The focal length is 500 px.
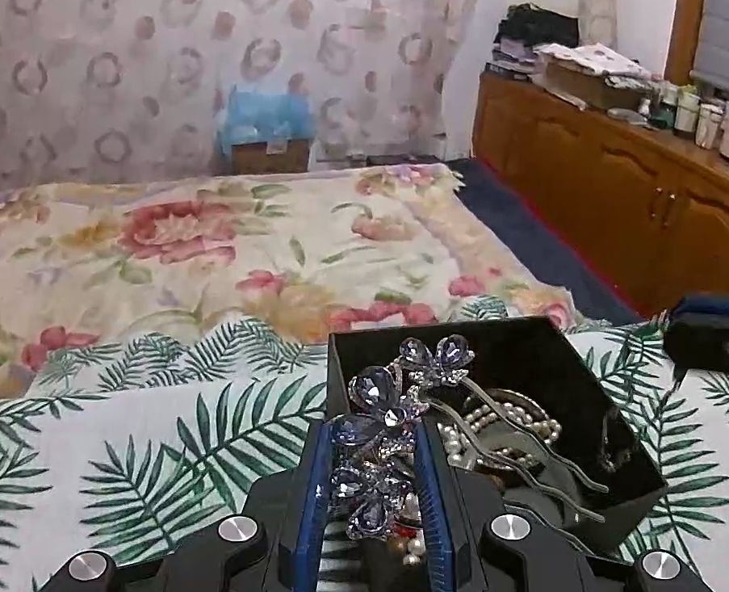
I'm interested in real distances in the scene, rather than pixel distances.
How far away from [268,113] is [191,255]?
1104mm

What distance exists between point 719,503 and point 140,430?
344mm

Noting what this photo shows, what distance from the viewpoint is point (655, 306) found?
137.8cm

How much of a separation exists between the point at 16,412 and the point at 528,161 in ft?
6.531

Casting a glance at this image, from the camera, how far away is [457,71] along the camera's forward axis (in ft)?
6.836

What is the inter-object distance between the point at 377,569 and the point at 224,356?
534 millimetres

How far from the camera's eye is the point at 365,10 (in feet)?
5.902

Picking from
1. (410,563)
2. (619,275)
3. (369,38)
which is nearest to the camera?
(410,563)

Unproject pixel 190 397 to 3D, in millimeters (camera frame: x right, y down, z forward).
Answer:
(-101, 58, 271)

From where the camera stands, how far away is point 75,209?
1.072 metres

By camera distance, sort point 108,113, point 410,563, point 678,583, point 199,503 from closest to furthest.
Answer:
point 678,583, point 410,563, point 199,503, point 108,113

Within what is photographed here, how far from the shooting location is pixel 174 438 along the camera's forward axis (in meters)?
0.248

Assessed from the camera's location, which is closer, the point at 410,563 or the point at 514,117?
the point at 410,563

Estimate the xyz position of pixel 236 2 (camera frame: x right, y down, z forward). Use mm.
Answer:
(-498, -1142, 1642)

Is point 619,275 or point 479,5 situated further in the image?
point 479,5

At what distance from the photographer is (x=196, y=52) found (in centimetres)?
169.6

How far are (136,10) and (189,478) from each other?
6.239 feet

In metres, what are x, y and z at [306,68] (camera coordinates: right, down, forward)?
(-0.240, -0.933, 1.879)

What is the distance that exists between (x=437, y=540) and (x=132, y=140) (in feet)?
6.726

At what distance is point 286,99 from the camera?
6.201ft

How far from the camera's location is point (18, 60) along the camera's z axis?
1411 millimetres

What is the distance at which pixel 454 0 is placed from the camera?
1.850 metres
